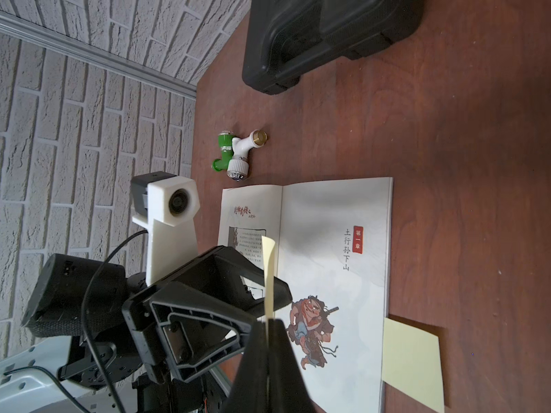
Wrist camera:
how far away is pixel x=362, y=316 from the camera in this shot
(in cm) 23.2 centimetres.
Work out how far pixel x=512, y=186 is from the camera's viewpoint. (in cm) 15.4 centimetres, roughly.
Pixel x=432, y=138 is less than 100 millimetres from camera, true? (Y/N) N
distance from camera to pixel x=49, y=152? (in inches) Looks like 24.1 inches.
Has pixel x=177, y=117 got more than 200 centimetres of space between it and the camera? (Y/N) N
